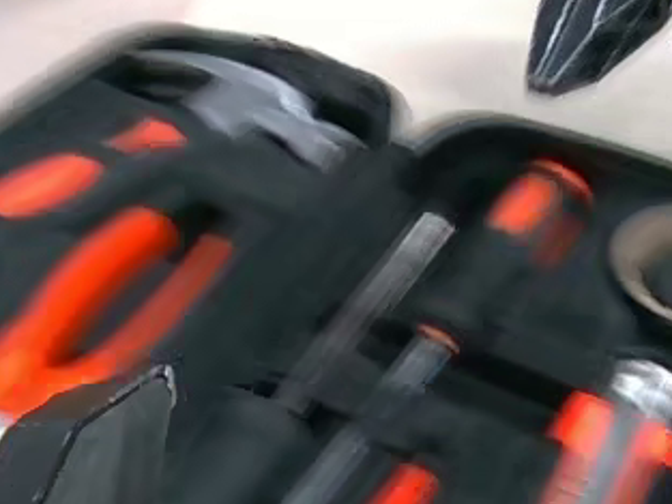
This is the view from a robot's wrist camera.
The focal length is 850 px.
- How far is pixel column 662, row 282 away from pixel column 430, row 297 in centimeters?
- 6.9 cm
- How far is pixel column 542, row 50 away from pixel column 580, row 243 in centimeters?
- 7.1 cm
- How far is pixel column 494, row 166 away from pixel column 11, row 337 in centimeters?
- 16.2 cm
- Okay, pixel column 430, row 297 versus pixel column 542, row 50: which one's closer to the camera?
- pixel column 542, row 50
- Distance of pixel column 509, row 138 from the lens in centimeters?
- 29.0 cm
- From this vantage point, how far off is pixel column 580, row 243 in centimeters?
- 26.0 cm
